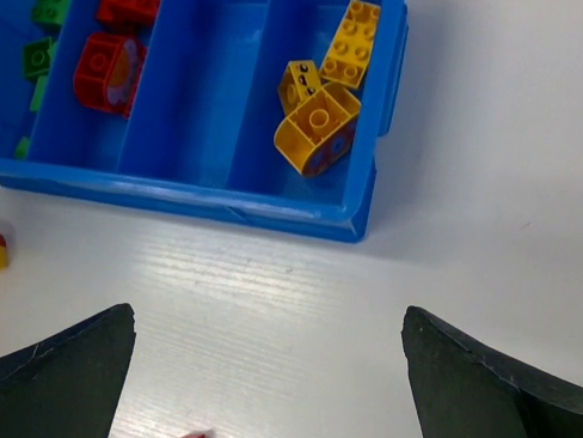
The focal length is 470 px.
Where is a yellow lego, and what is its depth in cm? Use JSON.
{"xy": [347, 60], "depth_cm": 33.6}
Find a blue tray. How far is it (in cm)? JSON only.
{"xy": [195, 153], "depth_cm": 37.9}
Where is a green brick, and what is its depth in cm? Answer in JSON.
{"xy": [38, 52], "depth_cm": 40.6}
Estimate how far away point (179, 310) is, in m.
0.364
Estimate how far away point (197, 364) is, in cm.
35.4
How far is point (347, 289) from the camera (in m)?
0.334
